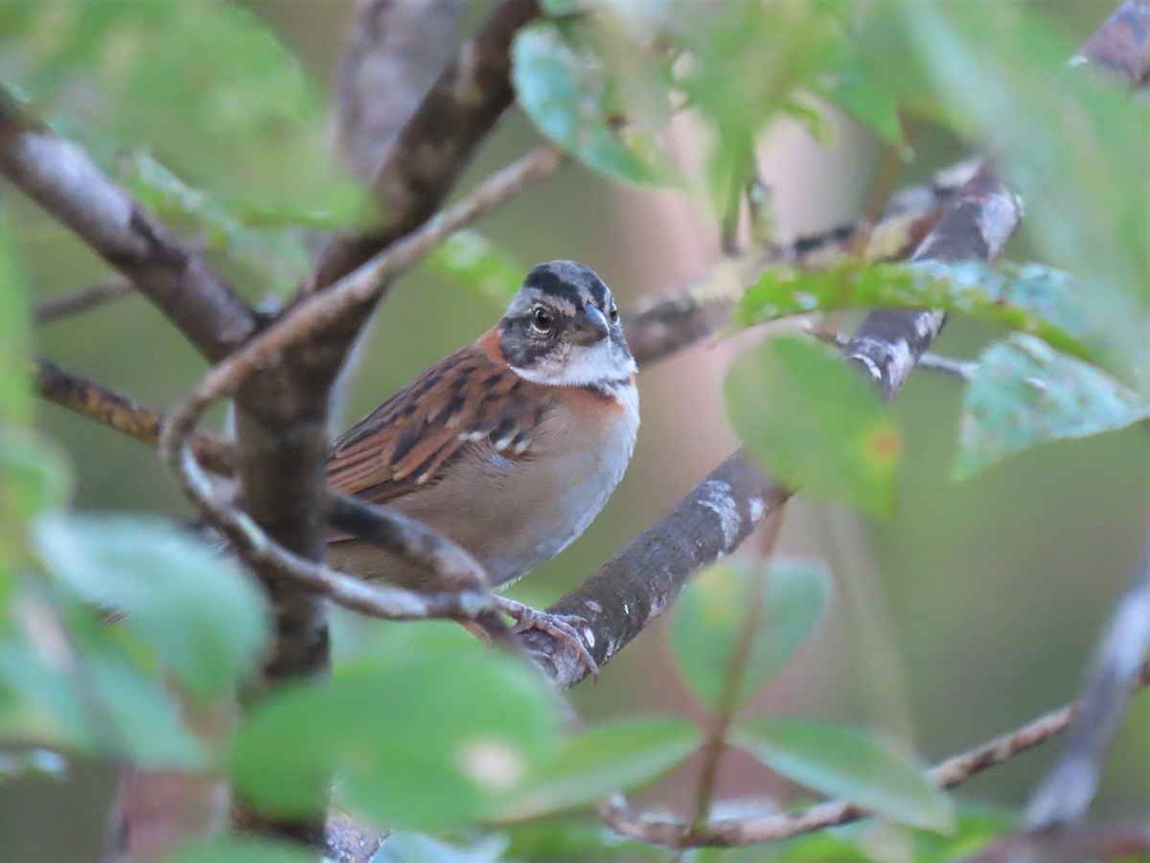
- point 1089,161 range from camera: 197 millimeters
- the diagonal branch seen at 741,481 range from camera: 419 millimeters
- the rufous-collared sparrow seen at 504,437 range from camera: 468 millimeters
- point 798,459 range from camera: 207 millimeters
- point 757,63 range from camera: 203 millimeters
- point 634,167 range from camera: 227 millimeters
